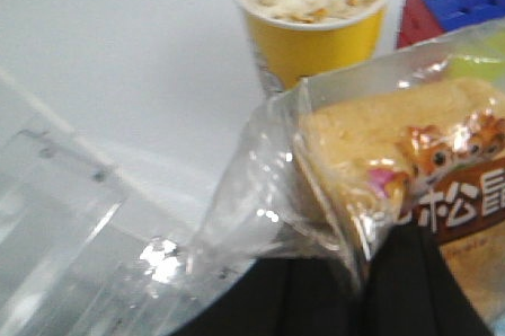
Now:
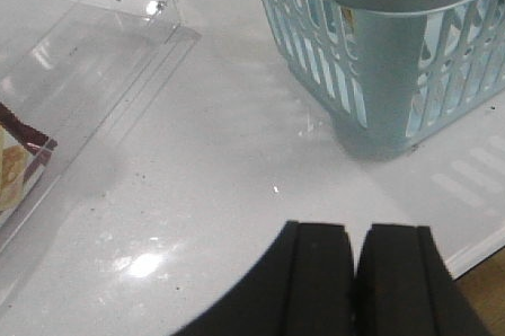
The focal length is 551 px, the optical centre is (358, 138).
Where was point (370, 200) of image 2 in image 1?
out of view
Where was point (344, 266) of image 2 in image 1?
on the gripper
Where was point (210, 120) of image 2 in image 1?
out of view
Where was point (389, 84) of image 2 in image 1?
out of view
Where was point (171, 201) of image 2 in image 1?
out of view
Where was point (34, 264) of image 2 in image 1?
out of view
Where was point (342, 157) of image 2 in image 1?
out of view
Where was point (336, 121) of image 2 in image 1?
out of view
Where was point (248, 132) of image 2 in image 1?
out of view
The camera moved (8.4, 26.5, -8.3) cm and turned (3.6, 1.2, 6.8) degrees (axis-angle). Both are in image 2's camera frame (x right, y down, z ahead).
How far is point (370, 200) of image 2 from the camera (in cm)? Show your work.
In image 1: out of view, so can't triangulate
Estimated depth ≈ 39.9 cm
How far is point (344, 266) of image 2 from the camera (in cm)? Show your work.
In image 1: it moves with the camera, so can't triangulate
Estimated depth ≈ 9.9 cm
